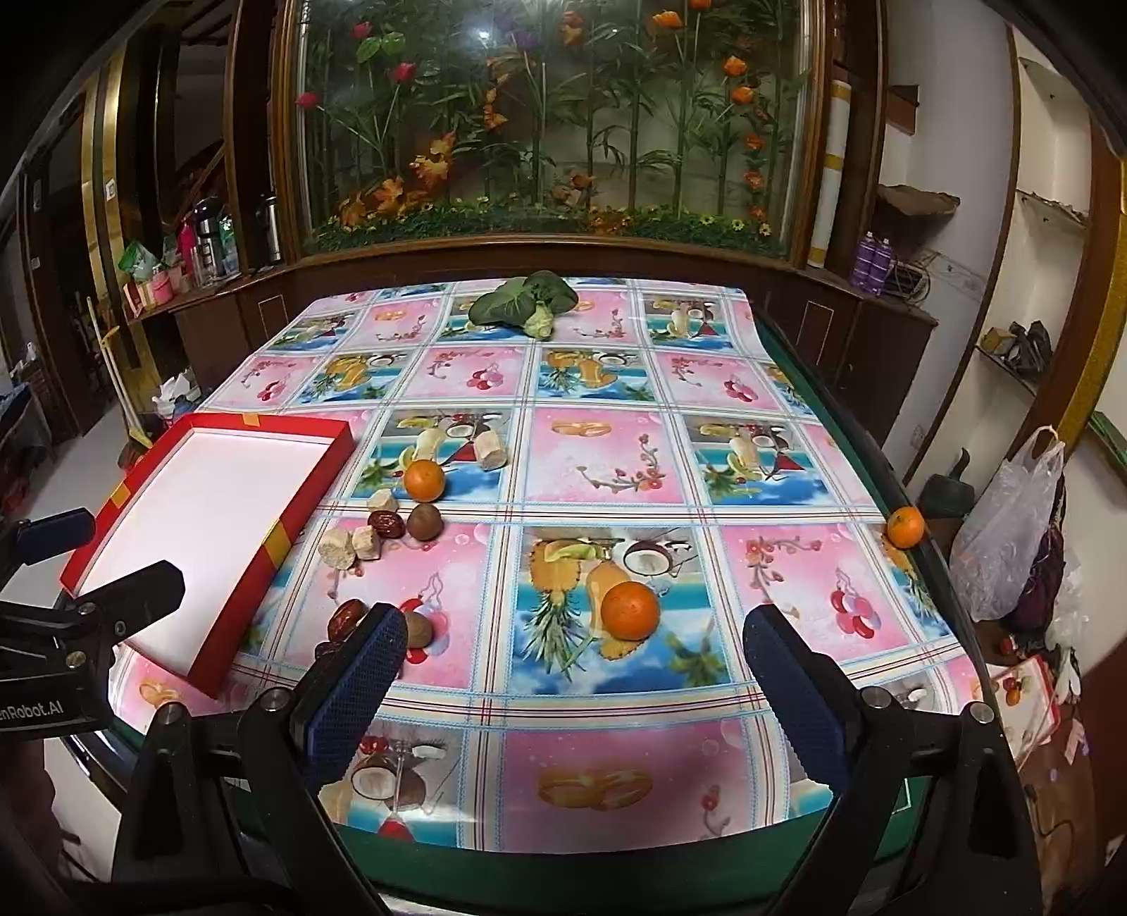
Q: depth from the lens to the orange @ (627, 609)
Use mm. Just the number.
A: 230
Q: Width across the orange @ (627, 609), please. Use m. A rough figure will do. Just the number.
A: 0.03
